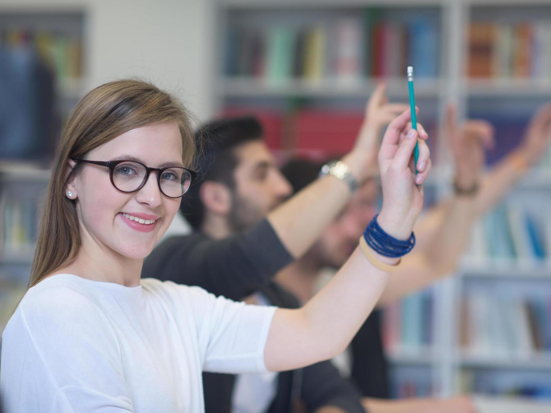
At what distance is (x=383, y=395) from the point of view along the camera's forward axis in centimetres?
241

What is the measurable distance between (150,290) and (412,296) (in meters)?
2.57

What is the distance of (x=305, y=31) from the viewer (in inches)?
143

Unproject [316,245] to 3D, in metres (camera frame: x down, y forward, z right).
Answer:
(0.14, 2.32, 0.15)

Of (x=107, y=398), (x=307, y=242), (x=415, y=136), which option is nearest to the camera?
(x=107, y=398)

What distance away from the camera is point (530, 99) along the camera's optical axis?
3.64 meters

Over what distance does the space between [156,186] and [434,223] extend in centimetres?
165

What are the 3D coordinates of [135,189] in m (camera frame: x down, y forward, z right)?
(-0.02, 0.95, -0.21)

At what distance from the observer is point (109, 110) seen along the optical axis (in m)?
0.96

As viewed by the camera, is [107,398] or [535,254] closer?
[107,398]

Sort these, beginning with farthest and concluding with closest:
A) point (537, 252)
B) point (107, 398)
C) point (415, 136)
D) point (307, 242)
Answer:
point (537, 252), point (307, 242), point (415, 136), point (107, 398)

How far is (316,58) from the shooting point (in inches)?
143

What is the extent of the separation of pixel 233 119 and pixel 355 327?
0.99 metres

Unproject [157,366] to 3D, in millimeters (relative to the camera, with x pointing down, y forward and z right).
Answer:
(236, 953, -174)

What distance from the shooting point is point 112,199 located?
948 millimetres

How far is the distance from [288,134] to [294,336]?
2575 mm

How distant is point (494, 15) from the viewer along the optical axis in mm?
3689

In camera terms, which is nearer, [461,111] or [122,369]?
[122,369]

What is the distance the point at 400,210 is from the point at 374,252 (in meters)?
0.08

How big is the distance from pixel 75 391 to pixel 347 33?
307 cm

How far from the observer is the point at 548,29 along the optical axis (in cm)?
340

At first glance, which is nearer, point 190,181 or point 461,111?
point 190,181

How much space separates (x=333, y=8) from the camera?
3.85 meters
